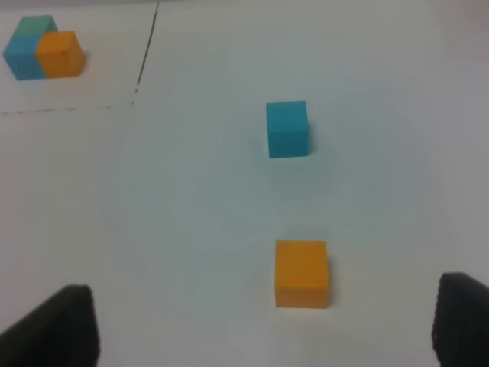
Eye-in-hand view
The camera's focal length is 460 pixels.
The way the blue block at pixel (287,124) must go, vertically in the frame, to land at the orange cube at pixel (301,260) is down.
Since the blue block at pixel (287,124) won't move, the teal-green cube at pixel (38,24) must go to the right in the image to meet it.
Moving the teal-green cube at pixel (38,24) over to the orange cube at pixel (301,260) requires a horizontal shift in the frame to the right.
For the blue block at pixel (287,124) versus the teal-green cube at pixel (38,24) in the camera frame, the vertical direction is down.
